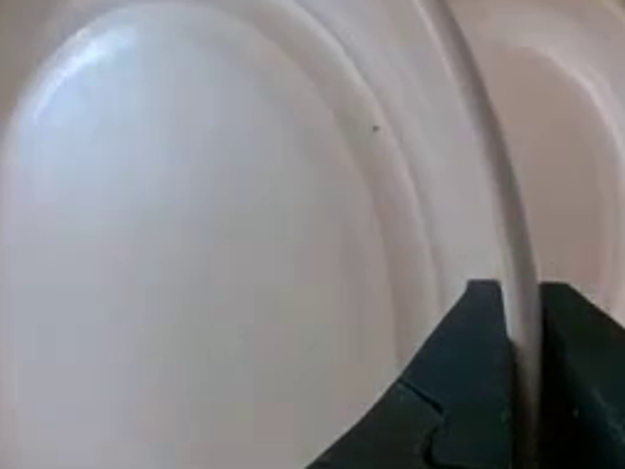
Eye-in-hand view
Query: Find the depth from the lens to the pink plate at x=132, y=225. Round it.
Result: 0.18 m
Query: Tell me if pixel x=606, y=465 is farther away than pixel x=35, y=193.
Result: no
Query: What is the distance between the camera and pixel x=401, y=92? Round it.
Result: 0.12 m
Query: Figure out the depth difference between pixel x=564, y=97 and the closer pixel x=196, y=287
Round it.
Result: 0.04 m
